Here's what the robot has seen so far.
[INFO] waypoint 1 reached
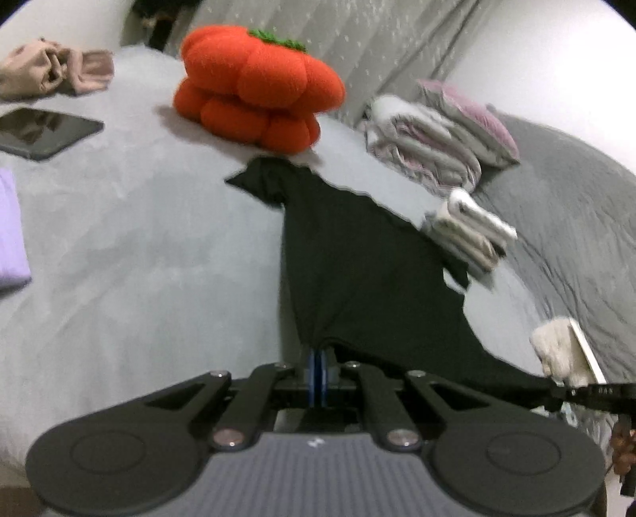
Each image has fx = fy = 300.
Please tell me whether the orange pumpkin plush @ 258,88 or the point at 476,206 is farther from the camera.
the point at 476,206
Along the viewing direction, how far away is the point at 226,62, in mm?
roughly 379 mm
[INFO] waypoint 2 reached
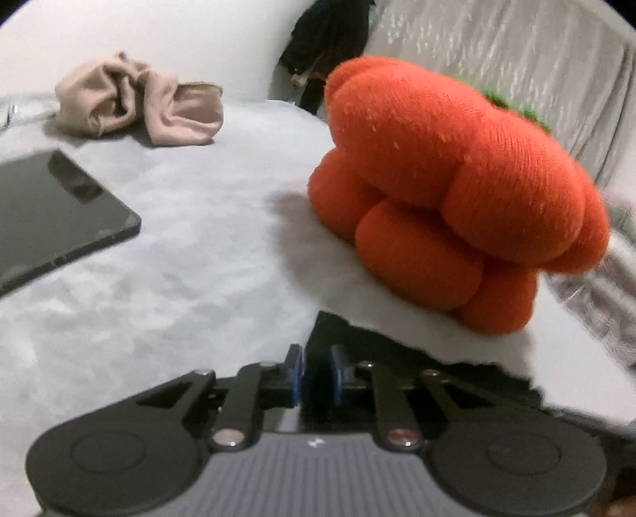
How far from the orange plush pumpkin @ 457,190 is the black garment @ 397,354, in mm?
roughly 124 mm
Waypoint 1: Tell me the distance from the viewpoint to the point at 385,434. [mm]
roughly 64 mm
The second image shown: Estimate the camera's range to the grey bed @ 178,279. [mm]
roughly 190 mm
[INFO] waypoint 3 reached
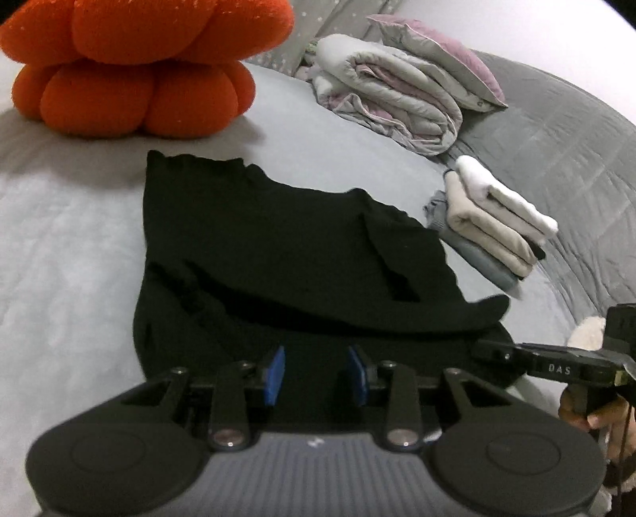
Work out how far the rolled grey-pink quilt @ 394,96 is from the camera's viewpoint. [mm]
roughly 773 mm
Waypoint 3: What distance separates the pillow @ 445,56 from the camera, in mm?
roughly 678 mm
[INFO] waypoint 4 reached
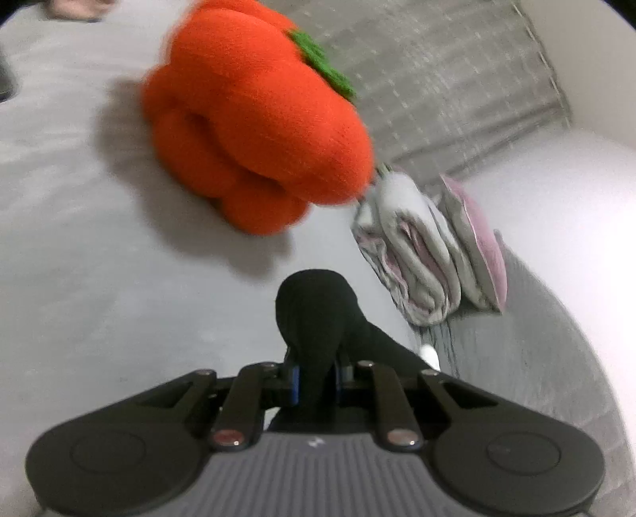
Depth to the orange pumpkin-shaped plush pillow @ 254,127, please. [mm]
roughly 262 mm
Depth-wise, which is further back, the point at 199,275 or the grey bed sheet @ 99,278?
the point at 199,275
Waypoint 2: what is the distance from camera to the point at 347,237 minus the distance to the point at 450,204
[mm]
roughly 131 mm
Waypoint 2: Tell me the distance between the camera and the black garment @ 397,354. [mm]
roughly 208 mm
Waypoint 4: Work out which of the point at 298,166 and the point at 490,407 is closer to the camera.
the point at 490,407
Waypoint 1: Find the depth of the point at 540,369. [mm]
roughly 463 mm
